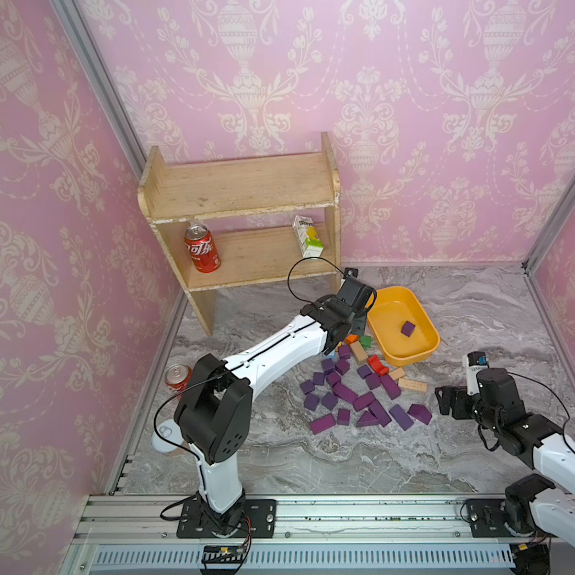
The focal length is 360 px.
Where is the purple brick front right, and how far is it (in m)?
(404, 420), 0.887 m
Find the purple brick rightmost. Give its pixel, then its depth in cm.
(420, 412), 88.0 cm
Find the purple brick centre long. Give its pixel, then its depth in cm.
(344, 393), 92.4 cm
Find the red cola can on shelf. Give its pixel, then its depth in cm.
(201, 245), 83.9 cm
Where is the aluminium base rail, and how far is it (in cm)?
(315, 534), 74.1 cm
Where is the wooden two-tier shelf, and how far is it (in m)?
(223, 224), 1.145 m
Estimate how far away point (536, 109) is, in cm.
86.1
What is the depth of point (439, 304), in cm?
112.2
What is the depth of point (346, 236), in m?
1.177
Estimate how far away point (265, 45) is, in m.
0.763
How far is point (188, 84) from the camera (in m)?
0.823
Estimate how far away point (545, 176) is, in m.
0.998
